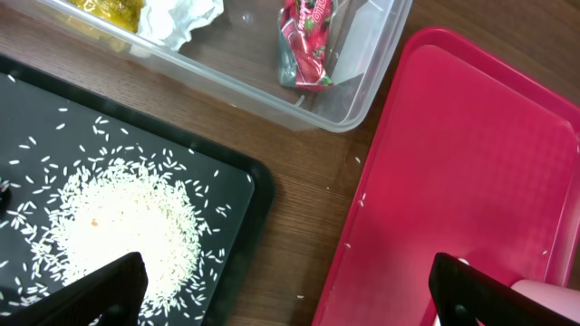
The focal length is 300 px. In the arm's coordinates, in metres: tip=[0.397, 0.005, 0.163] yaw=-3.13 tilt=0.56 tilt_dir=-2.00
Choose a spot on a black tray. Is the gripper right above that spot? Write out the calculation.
Black tray: at (246, 194)
Spot straight below the gripper: (239, 209)
Error right in the picture ≈ 0.006 m
Error up in the picture ≈ 0.014 m
Picture right, in the arm's axes = (cos(yaw), sin(yaw)) = (cos(-3.13), sin(-3.13)) = (-1.000, -0.012)
Picture up, in the arm's axes = (-sin(yaw), cos(yaw)) = (0.012, -1.000)
Move = error right × picture right + error up × picture up = 0.006 × (-1.000, -0.012) + 0.014 × (0.012, -1.000) = (-0.006, -0.014) m
Target = tip + move = (0.397, 0.005) + (-0.006, -0.014) = (0.391, -0.009) m
Distance to move = √((-0.006)² + (-0.014)²) = 0.015 m
Lined up (within 0.02 m)? 0.015 < 0.02, so yes
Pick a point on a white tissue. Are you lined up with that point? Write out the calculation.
White tissue: at (182, 17)
Spot straight below the gripper: (239, 209)
Error right in the picture ≈ -0.047 m
Error up in the picture ≈ 0.150 m
Picture right, in the arm's axes = (cos(yaw), sin(yaw)) = (cos(-3.13), sin(-3.13)) = (-1.000, -0.012)
Picture up, in the arm's axes = (-sin(yaw), cos(yaw)) = (0.012, -1.000)
Move = error right × picture right + error up × picture up = -0.047 × (-1.000, -0.012) + 0.150 × (0.012, -1.000) = (0.049, -0.149) m
Target = tip + move = (0.397, 0.005) + (0.049, -0.149) = (0.446, -0.144) m
Distance to move = √(0.049² + (-0.149)²) = 0.157 m
Lined up (within 0.02 m)? 0.157 ≥ 0.02, so no
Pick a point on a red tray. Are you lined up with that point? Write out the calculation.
Red tray: at (471, 163)
Spot straight below the gripper: (239, 209)
Error right in the picture ≈ 0.259 m
Error up in the picture ≈ 0.045 m
Picture right, in the arm's axes = (cos(yaw), sin(yaw)) = (cos(-3.13), sin(-3.13)) = (-1.000, -0.012)
Picture up, in the arm's axes = (-sin(yaw), cos(yaw)) = (0.012, -1.000)
Move = error right × picture right + error up × picture up = 0.259 × (-1.000, -0.012) + 0.045 × (0.012, -1.000) = (-0.258, -0.048) m
Target = tip + move = (0.397, 0.005) + (-0.258, -0.048) = (0.139, -0.043) m
Distance to move = √((-0.258)² + (-0.048)²) = 0.262 m
Lined up (within 0.02 m)? 0.262 ≥ 0.02, so no
